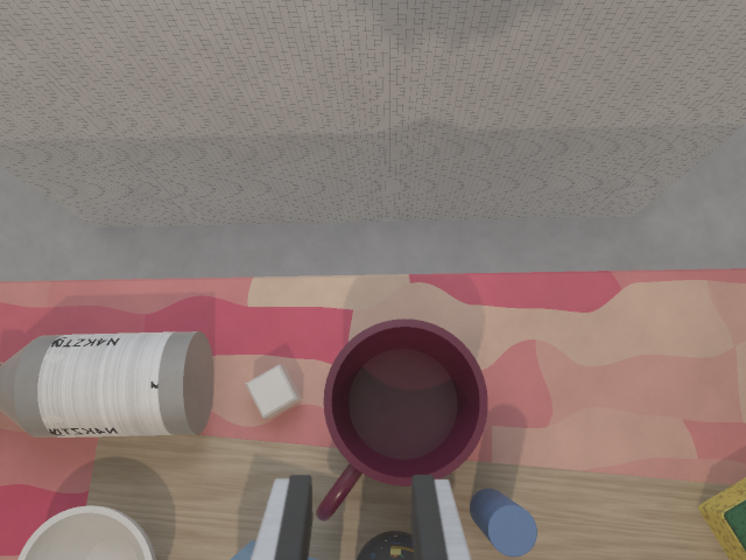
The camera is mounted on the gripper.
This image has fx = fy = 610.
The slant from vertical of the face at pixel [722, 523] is 1 deg.
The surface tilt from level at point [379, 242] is 0 deg.
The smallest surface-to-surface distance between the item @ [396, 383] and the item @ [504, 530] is 0.030 m.
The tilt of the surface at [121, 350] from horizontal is 35 deg.
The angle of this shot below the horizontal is 77 deg.
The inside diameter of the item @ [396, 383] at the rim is 0.084 m.
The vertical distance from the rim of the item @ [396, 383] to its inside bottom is 0.073 m.
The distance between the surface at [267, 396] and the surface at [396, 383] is 0.088 m.
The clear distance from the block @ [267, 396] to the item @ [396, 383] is 0.027 m.
